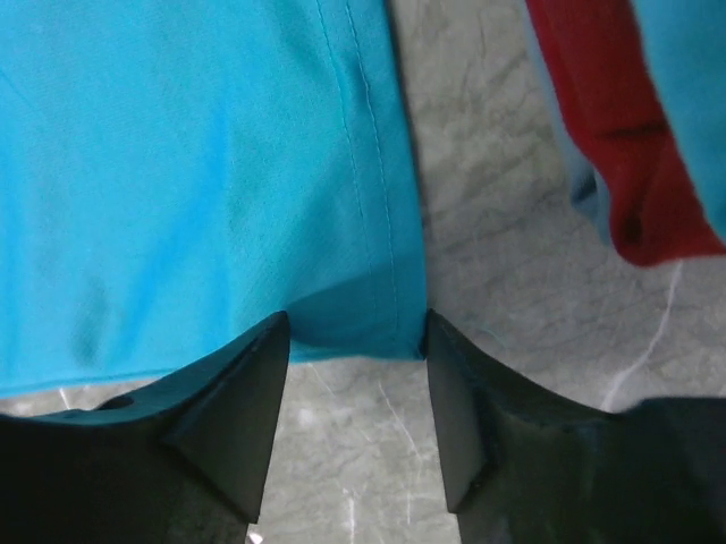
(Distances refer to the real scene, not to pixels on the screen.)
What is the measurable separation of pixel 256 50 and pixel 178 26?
0.080 ft

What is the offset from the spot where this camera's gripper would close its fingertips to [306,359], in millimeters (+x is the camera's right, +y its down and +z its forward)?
(-18, 14, 13)

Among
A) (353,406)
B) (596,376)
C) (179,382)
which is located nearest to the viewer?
(179,382)

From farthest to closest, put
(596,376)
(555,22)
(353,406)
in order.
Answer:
(353,406) → (596,376) → (555,22)

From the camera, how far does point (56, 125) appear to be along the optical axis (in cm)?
14.5

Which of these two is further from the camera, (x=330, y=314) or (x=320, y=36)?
(x=330, y=314)

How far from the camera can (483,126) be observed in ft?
0.41

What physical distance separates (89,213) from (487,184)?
5.34 inches

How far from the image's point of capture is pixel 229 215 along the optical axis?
0.479 feet

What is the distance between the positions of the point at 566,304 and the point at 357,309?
0.220 ft

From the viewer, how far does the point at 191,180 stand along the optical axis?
145 mm

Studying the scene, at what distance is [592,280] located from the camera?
13.7 centimetres

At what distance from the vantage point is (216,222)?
0.486ft

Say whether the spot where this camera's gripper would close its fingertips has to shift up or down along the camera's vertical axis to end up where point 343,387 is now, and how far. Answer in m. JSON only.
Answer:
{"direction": "down", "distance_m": 0.025}

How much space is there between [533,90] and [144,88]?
0.12 metres

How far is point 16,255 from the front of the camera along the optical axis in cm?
16.6

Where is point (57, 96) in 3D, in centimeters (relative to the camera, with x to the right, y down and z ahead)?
(-10.1, -5.6, 14.1)

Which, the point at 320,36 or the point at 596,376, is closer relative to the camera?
the point at 320,36

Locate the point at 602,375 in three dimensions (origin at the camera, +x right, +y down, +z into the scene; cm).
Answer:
(7.7, 3.5, 14.8)

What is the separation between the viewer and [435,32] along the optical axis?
4.69 inches

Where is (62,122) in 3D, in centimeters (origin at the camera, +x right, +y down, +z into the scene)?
(-10.1, -4.8, 14.4)

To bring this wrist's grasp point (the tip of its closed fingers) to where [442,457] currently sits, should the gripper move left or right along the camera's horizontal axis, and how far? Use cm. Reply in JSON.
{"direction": "right", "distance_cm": 2.3}

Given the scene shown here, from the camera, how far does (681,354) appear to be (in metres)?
0.14

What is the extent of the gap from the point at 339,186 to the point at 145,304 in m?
0.09

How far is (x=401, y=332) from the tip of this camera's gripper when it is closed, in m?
0.01

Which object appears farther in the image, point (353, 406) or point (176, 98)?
point (353, 406)

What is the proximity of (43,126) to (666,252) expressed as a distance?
0.18m
